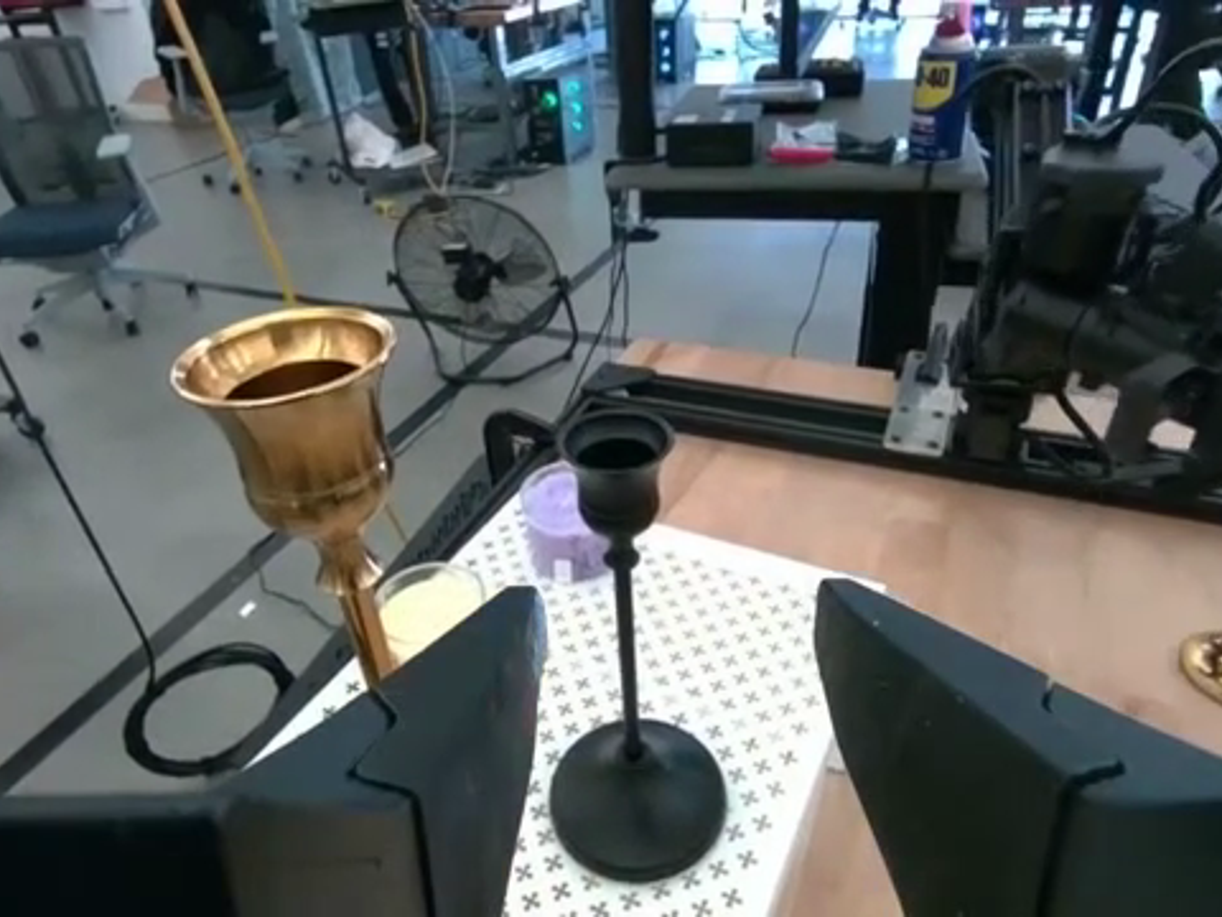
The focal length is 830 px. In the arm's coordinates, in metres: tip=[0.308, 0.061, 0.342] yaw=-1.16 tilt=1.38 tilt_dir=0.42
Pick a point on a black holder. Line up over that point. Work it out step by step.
Black holder: pixel (635, 790)
Spot straight below the gripper: below the picture
Gap right in the picture ≈ -0.004 m
Gap up in the picture ≈ 0.116 m
Picture right, in the arm's axes = (cos(yaw), sin(yaw)) = (cos(-1.16), sin(-1.16)) = (0.399, -0.917)
Picture up, in the arm's axes = (-sin(yaw), cos(yaw)) = (0.917, 0.399)
Move = gap right × picture right + gap up × picture up = -0.004 × (0.399, -0.917) + 0.116 × (0.917, 0.399) = (0.105, 0.050) m
Goal = tip + move = (0.308, 0.061) + (0.105, 0.050) = (0.413, 0.111) m
Distance to move = √(0.105² + 0.050²) = 0.116 m
Lined up already (within 0.02 m)? 0.116 ≥ 0.02, so no
